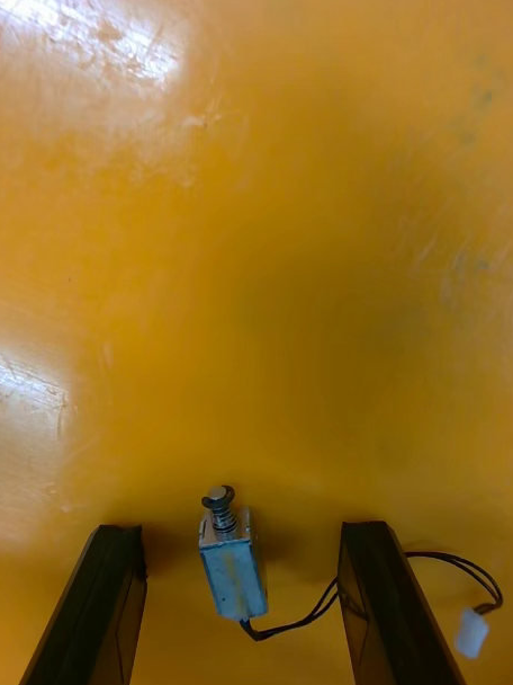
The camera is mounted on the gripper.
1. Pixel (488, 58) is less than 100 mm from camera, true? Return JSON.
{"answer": true}
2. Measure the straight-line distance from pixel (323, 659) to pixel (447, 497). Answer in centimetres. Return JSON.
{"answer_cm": 5.7}
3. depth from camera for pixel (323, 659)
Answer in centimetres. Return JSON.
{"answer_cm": 11.6}
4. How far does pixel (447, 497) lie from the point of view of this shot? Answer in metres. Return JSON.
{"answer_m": 0.097}
